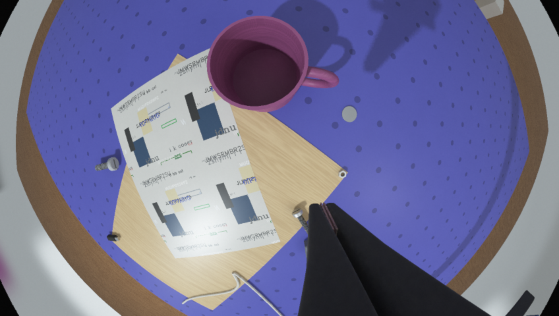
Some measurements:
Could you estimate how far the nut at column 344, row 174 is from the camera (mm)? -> 245 mm
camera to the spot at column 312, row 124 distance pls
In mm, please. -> 235 mm
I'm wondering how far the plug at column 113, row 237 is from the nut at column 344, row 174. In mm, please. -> 476 mm
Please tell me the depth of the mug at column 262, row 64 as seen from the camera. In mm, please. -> 214 mm
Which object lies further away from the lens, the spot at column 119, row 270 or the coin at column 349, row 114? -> the spot at column 119, row 270
